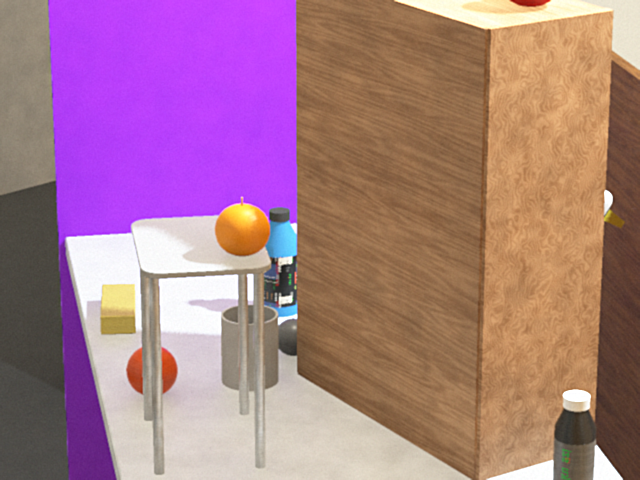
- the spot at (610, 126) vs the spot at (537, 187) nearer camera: The spot at (537, 187).
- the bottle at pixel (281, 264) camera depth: 293 cm.
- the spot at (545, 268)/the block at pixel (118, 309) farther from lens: The block at pixel (118, 309).
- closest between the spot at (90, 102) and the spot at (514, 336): The spot at (514, 336).
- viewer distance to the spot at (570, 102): 236 cm.
